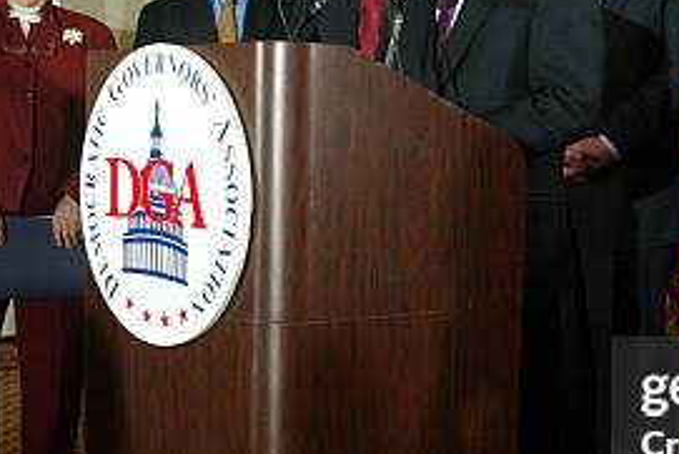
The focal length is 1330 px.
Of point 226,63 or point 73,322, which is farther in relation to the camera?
point 73,322

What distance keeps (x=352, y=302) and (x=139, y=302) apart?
0.33m

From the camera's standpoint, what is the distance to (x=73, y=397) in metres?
3.51

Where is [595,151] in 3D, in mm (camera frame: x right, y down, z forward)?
(638, -188, 3292)

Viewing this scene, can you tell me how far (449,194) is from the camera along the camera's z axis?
1911 millimetres

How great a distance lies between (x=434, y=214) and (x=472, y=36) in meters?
0.52

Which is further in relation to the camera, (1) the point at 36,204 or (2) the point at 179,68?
(1) the point at 36,204

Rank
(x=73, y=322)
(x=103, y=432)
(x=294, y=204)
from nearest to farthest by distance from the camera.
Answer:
(x=294, y=204)
(x=103, y=432)
(x=73, y=322)

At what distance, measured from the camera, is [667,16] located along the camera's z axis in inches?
135

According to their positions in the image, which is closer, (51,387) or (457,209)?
(457,209)

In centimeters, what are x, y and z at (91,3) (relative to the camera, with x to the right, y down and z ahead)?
(-125, -113, 692)

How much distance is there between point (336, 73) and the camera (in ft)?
5.83

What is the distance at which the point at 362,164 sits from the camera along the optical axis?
1803mm

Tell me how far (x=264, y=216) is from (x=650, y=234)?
1996 millimetres

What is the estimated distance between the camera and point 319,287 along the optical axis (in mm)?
1765

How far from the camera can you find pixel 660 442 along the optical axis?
153 inches

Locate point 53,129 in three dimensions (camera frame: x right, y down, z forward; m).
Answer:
(-0.72, -0.25, 3.47)

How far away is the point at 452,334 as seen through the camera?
1.93 meters

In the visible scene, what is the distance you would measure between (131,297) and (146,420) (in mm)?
177

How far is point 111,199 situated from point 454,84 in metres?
0.66

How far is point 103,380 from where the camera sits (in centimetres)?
208

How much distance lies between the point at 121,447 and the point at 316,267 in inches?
18.6

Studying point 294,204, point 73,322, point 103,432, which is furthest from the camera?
point 73,322
